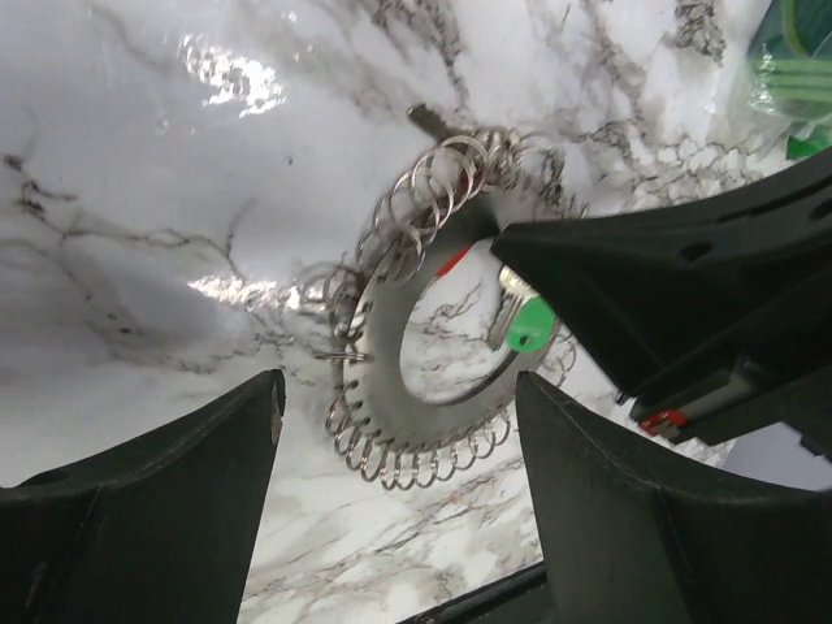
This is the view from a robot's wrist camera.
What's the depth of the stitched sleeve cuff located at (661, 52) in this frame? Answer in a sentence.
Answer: This image doesn't seem to have a stitched sleeve cuff in it.
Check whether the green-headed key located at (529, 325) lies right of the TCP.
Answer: yes
